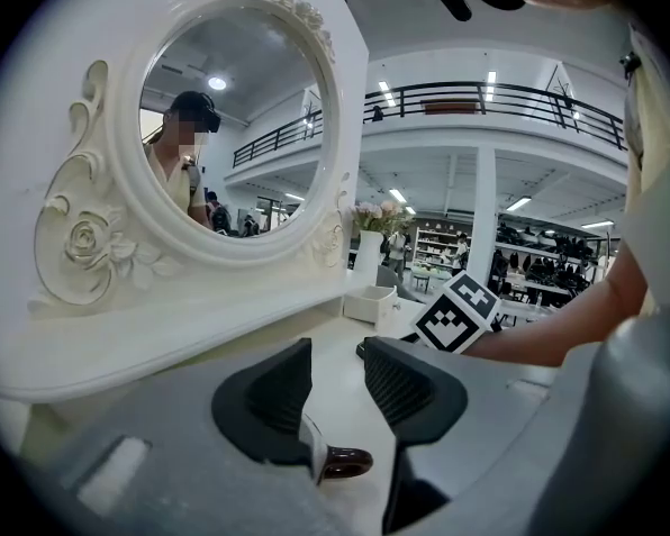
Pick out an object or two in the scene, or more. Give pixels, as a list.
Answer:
- jar (335, 461)

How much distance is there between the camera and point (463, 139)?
1.506 m

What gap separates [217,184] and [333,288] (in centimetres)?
553.3

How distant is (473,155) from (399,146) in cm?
108.6

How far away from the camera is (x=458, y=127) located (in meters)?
1.487

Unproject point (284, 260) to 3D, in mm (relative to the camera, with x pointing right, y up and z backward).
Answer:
(-113, 17, -376)

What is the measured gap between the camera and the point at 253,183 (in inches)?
163.77

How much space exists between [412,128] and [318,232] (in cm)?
255.1

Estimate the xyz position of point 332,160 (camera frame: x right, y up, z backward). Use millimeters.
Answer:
(-8, 308, -432)

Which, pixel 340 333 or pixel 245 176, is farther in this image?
pixel 245 176

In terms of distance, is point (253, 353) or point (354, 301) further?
point (354, 301)

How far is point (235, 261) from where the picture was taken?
269 millimetres

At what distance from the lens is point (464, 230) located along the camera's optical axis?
3.880 m

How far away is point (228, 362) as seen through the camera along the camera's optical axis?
6.3 cm

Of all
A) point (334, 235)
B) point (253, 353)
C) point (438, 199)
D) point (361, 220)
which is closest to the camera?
point (253, 353)

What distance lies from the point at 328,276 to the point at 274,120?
510.9 cm

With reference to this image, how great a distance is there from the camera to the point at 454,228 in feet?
13.225

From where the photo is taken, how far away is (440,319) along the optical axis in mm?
164
